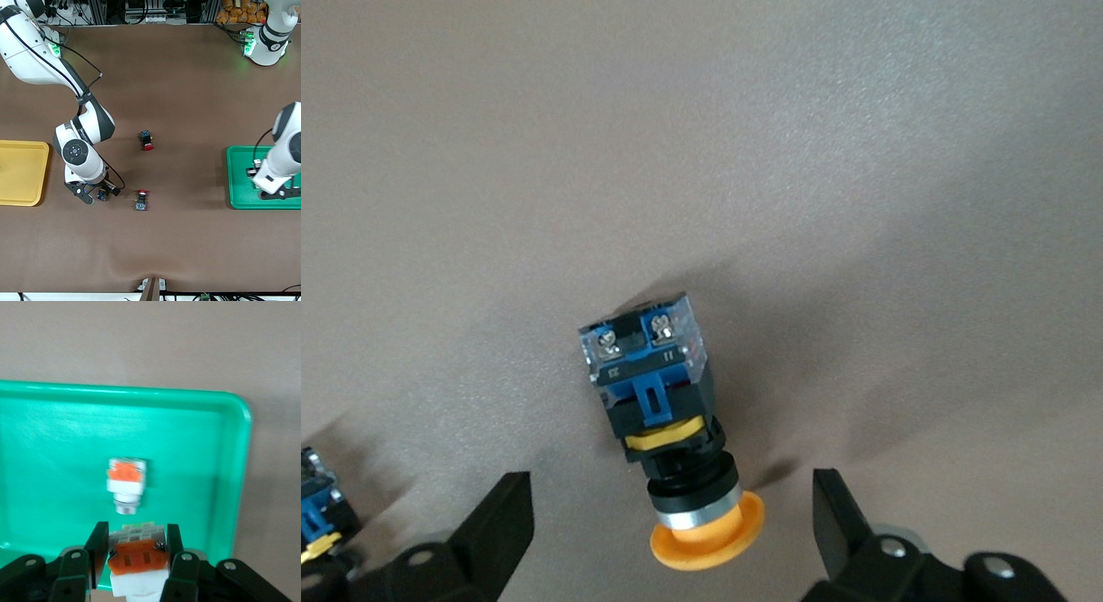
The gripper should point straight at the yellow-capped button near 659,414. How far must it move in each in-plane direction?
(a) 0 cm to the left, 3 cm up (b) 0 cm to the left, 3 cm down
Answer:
(a)
